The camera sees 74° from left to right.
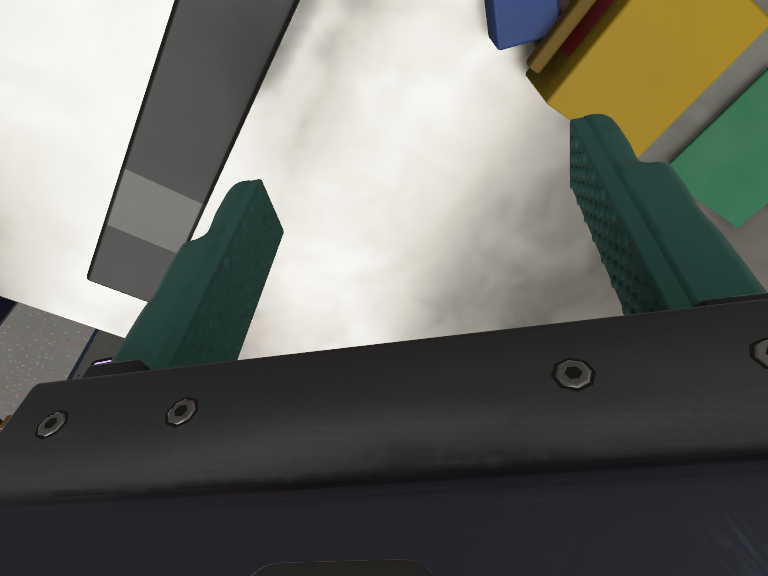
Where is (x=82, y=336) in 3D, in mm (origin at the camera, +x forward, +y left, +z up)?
(1690, 1001, -161)

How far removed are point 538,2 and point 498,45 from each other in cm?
2.7

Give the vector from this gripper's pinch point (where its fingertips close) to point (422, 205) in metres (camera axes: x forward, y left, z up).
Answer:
(0.222, -0.020, 0.029)

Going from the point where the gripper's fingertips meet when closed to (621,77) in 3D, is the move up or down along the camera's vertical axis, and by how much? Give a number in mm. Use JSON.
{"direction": "up", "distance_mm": 79}

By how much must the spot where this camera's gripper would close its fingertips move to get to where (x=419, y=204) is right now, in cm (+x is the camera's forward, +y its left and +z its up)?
(22.1, -1.7, 2.9)

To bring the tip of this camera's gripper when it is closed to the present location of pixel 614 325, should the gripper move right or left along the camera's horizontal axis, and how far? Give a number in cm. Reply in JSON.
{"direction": "right", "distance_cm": 2.0}

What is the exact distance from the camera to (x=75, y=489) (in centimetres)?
6.3

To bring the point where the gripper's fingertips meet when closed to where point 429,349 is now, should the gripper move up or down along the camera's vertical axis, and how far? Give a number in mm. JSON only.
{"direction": "down", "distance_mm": 40}

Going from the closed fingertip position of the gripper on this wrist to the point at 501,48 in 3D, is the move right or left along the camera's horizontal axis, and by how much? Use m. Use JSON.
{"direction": "right", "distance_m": 0.055}

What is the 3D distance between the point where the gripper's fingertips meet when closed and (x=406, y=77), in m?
0.190

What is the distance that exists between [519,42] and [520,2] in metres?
0.019

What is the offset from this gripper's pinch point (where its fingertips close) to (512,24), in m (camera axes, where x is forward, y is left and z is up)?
(0.120, -0.060, 0.108)

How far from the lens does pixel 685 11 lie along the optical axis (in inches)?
9.77

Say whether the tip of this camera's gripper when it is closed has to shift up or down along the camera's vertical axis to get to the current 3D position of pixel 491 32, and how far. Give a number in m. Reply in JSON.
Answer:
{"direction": "up", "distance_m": 0.111}

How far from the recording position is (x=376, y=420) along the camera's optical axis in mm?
60

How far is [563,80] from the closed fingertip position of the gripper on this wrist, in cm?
16.7

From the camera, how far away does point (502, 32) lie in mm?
272

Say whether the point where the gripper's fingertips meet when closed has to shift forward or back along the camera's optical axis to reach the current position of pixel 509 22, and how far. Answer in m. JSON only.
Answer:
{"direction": "forward", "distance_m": 0.120}

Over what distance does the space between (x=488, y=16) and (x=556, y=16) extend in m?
0.037

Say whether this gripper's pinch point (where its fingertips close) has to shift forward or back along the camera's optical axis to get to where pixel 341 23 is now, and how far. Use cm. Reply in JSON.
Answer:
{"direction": "forward", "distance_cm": 14.3}
